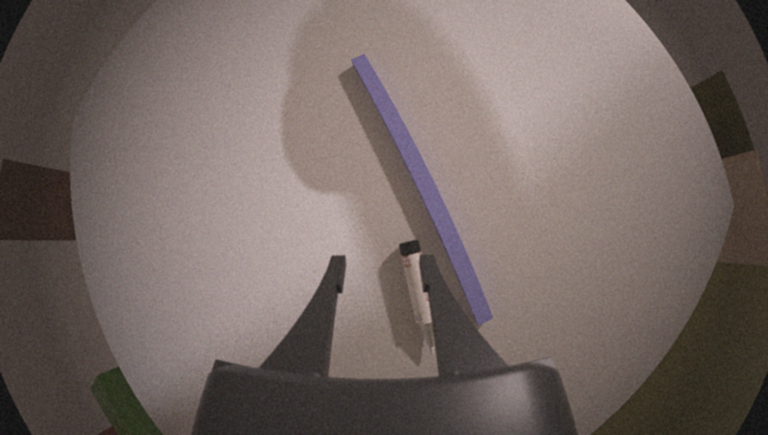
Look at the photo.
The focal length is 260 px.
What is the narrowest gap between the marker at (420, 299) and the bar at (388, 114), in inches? Approx. 0.6 inches.
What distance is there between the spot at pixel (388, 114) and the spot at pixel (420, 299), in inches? Approx. 5.3 inches.
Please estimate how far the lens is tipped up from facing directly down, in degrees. Approx. 5°.
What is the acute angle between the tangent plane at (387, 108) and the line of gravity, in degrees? Approx. 90°.
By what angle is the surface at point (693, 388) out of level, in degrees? Approx. 90°.
